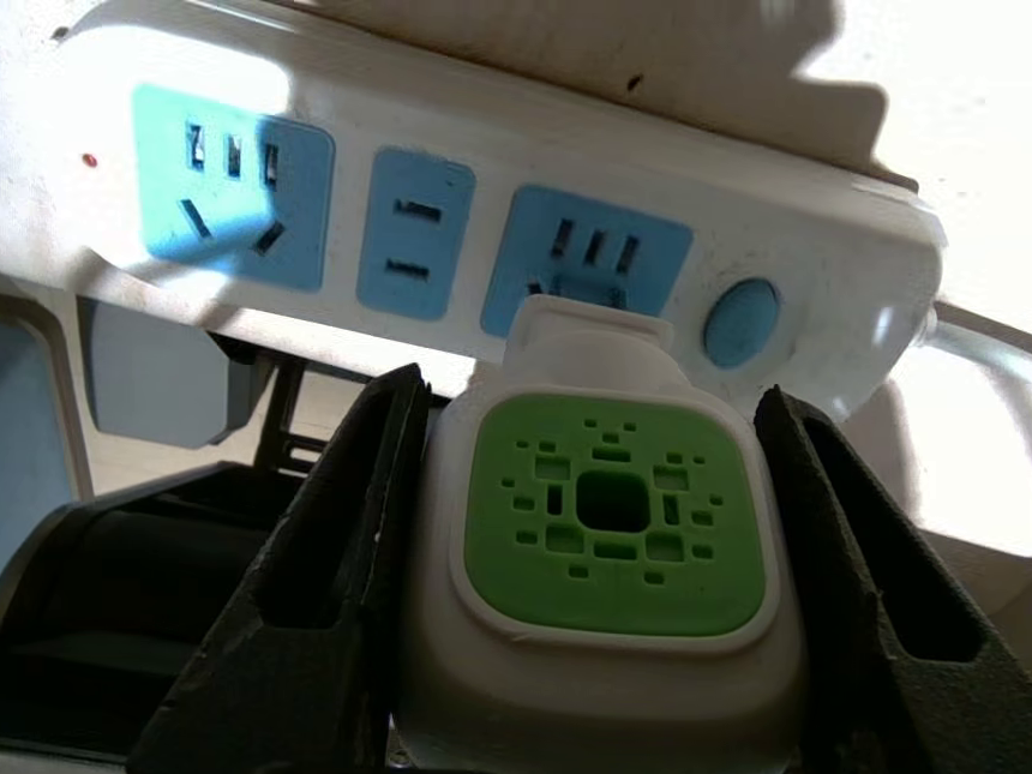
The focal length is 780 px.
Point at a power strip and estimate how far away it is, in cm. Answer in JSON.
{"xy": [313, 172], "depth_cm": 14.2}
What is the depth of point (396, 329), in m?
0.163
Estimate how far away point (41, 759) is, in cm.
28.4
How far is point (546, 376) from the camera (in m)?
0.102
